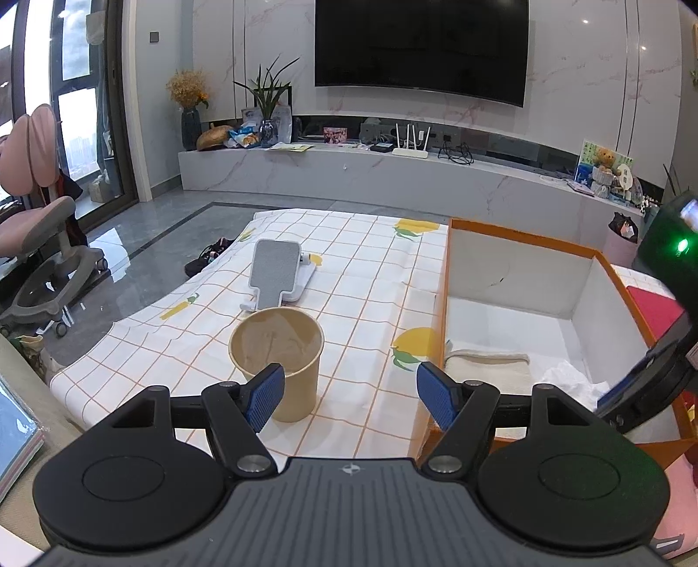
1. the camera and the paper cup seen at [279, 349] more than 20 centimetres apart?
Yep.
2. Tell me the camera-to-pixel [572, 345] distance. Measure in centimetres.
34.8 centimetres.
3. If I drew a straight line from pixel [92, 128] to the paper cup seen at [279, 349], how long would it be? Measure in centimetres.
248.8 centimetres.
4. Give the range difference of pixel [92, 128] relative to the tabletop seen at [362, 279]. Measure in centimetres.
108.4 centimetres.
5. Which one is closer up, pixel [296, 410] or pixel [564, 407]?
Pixel [564, 407].
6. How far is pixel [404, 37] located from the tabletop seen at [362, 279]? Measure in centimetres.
159.8 centimetres.
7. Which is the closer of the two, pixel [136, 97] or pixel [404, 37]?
Pixel [404, 37].
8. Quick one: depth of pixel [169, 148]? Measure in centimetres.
196.5 centimetres.
